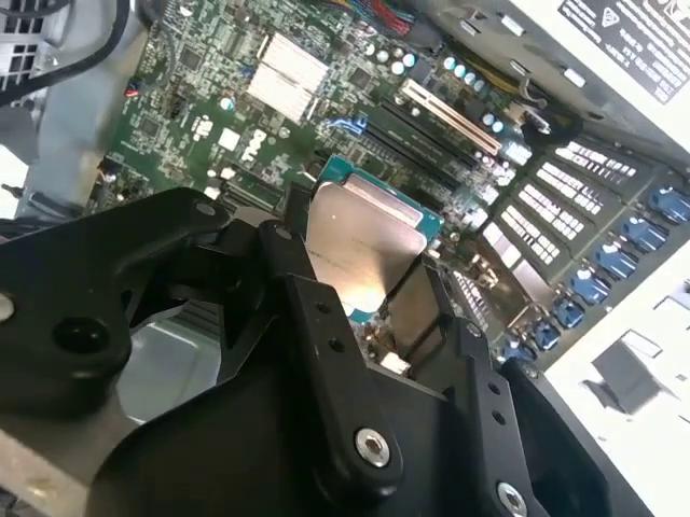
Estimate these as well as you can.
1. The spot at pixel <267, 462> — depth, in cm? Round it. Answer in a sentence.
From where the picture was taken, the spot at pixel <267, 462> is about 6 cm away.
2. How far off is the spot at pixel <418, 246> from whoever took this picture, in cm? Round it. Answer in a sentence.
Seen from the camera, the spot at pixel <418, 246> lies at a depth of 15 cm.
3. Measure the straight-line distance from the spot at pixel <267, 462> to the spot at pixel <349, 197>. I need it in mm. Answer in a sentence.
The real-world distance between the spot at pixel <267, 462> and the spot at pixel <349, 197> is approximately 93 mm.
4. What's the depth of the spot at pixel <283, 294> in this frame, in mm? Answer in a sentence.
The spot at pixel <283, 294> appears at a camera distance of 89 mm.
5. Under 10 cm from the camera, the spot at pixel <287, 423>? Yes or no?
yes
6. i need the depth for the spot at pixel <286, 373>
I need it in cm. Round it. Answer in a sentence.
Seen from the camera, the spot at pixel <286, 373> lies at a depth of 8 cm.
